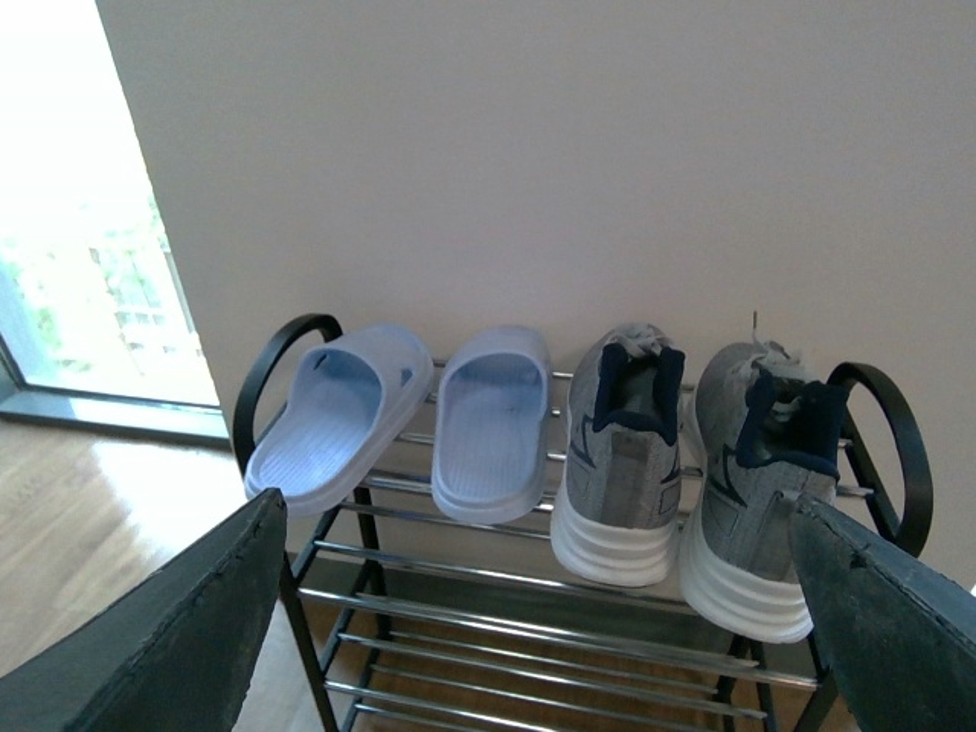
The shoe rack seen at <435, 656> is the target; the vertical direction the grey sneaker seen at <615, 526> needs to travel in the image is down.
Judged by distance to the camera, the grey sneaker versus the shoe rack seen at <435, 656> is closer.
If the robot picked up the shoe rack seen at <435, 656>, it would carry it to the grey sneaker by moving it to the right in the frame.
